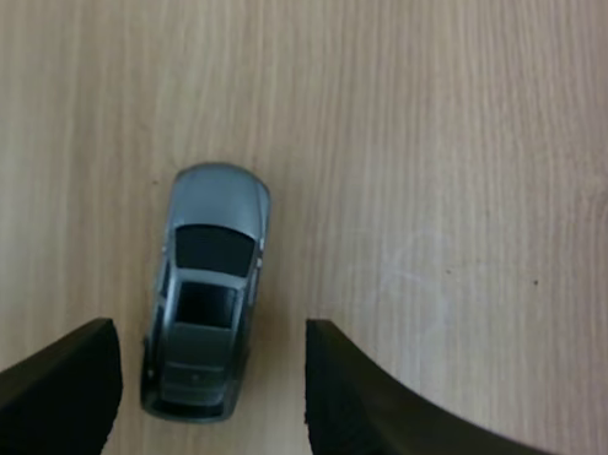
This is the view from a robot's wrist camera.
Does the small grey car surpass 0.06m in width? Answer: no
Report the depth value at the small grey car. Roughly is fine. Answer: approximately 0.12m
